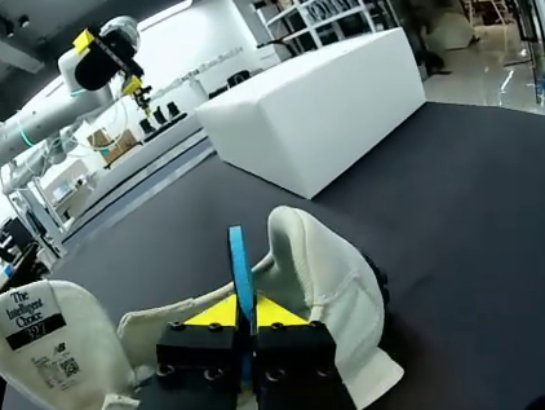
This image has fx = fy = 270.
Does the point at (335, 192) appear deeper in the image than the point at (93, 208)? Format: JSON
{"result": false}
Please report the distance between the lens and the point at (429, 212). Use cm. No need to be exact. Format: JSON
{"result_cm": 23}
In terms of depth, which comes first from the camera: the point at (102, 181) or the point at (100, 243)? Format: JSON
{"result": "point at (100, 243)"}
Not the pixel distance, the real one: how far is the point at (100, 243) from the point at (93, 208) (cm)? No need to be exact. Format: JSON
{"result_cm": 62}
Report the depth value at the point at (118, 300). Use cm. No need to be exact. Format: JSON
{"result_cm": 35}
